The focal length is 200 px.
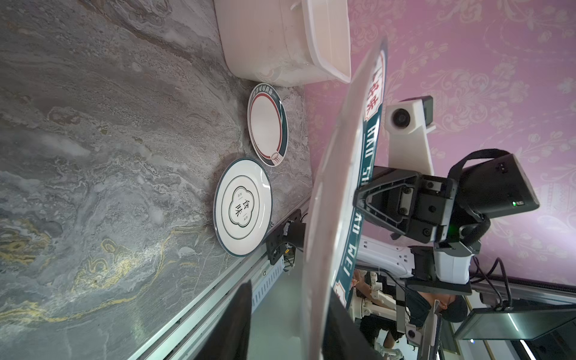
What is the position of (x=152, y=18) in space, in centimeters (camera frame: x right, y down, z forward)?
(-17.3, -19.3, 26.2)

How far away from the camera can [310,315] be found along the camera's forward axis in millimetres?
65

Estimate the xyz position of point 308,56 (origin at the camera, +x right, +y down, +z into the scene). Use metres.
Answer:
(0.036, -0.173, 0.310)

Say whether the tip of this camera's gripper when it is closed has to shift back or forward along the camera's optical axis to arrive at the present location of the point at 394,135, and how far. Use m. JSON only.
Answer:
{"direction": "forward", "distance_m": 0.144}

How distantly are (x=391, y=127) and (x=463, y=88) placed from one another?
56.7 cm

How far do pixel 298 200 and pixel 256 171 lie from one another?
0.860ft

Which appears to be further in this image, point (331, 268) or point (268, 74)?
point (268, 74)

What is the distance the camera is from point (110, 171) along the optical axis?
221mm

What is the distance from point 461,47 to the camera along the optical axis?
1.882ft

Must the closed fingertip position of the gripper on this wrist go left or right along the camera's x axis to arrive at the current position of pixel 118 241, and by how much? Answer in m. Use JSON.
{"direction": "left", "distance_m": 0.186}

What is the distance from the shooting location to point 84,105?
202 millimetres

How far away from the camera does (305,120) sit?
29.03 inches

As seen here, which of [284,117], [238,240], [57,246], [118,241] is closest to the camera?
[57,246]

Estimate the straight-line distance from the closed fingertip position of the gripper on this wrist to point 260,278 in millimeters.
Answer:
411

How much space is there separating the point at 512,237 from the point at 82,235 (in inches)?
38.74

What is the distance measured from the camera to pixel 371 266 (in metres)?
0.497

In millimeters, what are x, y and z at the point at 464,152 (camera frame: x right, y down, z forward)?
(549, -68, 619)

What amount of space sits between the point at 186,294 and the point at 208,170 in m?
0.180

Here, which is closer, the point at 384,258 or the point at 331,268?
the point at 331,268

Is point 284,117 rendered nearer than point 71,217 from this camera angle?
No

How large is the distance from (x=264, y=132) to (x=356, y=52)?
462 millimetres

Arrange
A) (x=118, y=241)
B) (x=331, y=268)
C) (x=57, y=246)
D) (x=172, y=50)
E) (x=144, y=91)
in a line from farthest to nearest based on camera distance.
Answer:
(x=172, y=50) > (x=144, y=91) > (x=118, y=241) > (x=57, y=246) > (x=331, y=268)

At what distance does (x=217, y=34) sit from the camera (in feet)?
1.183

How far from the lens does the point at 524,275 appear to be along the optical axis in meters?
0.616

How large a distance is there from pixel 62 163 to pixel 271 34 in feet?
0.979

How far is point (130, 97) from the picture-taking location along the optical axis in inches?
9.37

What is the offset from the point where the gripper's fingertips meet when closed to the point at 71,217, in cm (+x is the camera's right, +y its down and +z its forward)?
(-20.4, -1.4, 9.9)
